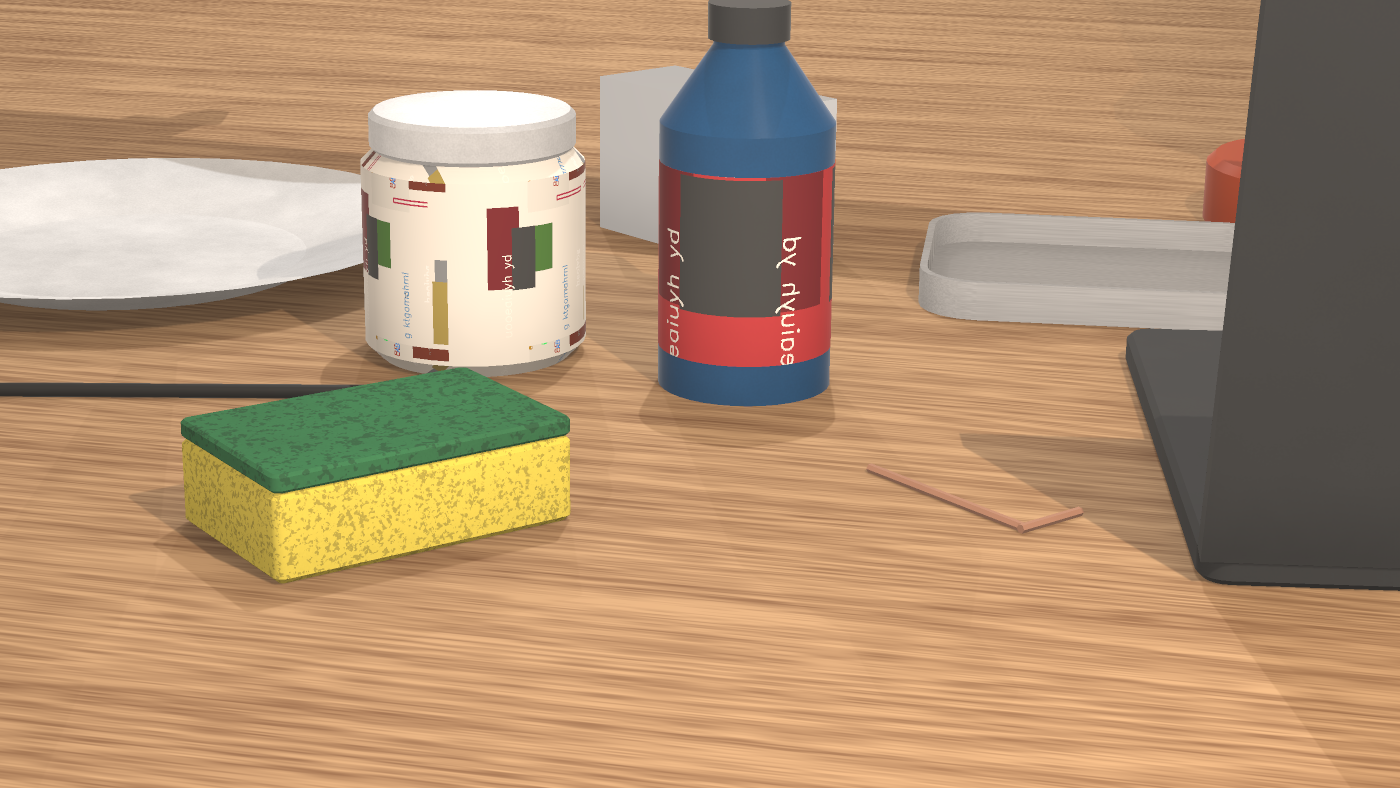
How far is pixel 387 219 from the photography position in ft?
3.078

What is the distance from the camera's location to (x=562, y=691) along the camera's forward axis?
2.217 feet

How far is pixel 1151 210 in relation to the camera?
122.8 cm

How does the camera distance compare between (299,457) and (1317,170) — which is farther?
(299,457)

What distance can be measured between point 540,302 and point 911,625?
0.896 ft

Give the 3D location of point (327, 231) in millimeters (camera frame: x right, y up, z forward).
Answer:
(-168, 73, 1138)

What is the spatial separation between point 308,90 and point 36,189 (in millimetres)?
340

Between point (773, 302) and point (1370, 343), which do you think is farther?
point (773, 302)

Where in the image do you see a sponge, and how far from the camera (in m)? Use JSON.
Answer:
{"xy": [375, 472], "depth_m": 0.755}

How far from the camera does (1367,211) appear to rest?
68.8cm

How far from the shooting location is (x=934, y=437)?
0.887m

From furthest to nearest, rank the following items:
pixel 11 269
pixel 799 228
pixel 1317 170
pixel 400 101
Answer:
pixel 11 269, pixel 400 101, pixel 799 228, pixel 1317 170

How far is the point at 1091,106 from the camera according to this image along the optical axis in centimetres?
148.5

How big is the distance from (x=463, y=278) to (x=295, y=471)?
206 millimetres

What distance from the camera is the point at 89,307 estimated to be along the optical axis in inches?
40.50

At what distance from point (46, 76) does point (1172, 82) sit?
694 millimetres

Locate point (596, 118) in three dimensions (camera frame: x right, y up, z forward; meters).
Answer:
(-0.059, 0.157, 1.435)

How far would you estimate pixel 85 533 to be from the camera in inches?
30.98

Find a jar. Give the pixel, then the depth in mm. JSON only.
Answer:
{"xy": [473, 232], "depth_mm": 928}
